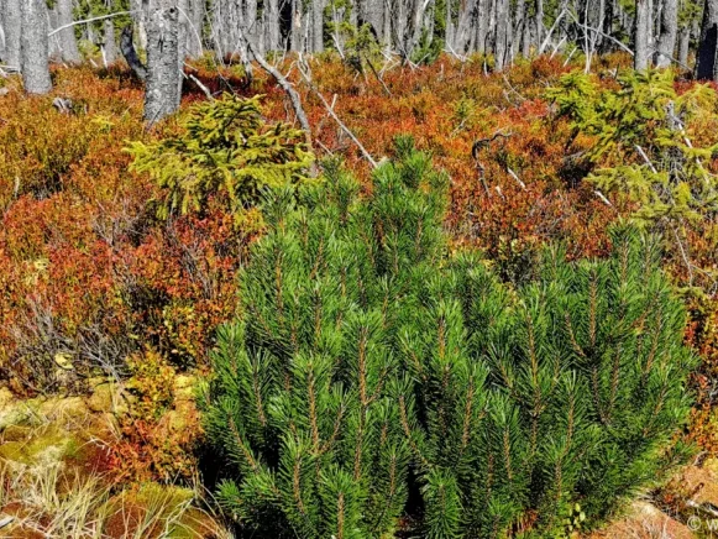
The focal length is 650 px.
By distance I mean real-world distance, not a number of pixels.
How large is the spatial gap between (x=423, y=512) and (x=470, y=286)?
0.83 metres

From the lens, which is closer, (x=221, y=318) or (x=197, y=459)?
(x=197, y=459)

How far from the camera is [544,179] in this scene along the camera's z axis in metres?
6.13

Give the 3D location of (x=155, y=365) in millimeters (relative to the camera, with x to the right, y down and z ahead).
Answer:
(-983, 472, 3390)

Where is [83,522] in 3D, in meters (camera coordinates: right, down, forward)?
(-1.04, 0.97, 2.69)

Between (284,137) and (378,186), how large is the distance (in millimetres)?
2121

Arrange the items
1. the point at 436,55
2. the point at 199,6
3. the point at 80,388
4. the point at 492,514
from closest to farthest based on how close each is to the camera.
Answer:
the point at 492,514, the point at 80,388, the point at 436,55, the point at 199,6

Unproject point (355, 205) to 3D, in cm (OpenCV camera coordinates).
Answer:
(-1, -29, 296)

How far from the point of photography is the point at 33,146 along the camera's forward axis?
22.7 ft

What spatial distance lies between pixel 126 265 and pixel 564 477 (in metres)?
3.07

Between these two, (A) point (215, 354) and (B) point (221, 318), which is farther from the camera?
(B) point (221, 318)

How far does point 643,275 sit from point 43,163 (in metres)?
6.05

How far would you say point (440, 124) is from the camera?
8.62 metres

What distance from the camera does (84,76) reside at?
12759mm

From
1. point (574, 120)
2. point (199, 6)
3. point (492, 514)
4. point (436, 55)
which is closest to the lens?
point (492, 514)

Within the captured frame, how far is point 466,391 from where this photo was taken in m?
1.91

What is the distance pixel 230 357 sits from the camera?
216cm

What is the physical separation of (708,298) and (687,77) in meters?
13.2

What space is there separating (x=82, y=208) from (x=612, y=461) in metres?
4.71

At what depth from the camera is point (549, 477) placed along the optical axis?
2.01 m

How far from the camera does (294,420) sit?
6.39 ft

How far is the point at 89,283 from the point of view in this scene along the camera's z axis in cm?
410

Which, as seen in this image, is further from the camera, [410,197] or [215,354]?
[410,197]
